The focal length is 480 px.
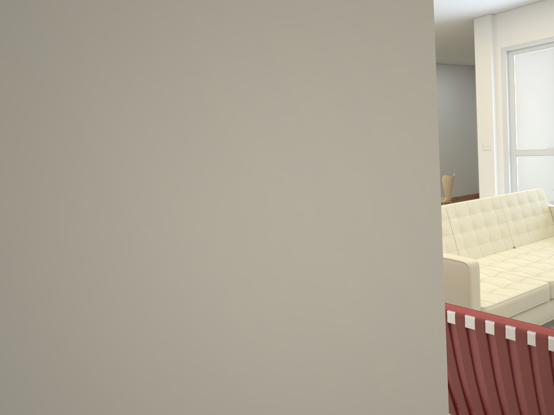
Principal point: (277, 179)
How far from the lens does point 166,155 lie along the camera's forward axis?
0.37m

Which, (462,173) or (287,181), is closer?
(287,181)

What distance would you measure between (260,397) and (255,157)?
8.3 inches

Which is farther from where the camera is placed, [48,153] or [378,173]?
[378,173]

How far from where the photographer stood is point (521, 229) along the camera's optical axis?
454cm

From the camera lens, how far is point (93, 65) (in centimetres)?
34

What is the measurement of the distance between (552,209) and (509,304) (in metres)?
2.26

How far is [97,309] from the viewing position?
0.34 meters

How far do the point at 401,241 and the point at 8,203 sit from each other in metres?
0.37

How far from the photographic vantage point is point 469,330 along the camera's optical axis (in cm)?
187

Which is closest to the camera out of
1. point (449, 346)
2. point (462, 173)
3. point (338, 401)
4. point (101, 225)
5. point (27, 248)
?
point (27, 248)

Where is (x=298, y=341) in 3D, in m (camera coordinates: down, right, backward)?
(0.15, 0.02, -0.44)

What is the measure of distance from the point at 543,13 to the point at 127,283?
717 cm

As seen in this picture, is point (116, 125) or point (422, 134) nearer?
point (116, 125)

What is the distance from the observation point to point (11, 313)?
314mm

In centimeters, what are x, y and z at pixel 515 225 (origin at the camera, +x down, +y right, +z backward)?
(44, 224, -450)

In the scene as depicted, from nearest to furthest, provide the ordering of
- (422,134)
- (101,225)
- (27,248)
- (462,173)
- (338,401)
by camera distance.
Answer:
(27,248)
(101,225)
(338,401)
(422,134)
(462,173)

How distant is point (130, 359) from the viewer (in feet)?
1.18

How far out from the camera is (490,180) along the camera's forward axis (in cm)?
689

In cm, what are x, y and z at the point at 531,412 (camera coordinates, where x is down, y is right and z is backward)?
(86, 94, -177)

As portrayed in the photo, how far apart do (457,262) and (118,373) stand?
290 centimetres

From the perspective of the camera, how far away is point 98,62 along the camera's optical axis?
0.34 meters

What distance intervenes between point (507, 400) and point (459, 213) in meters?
2.47
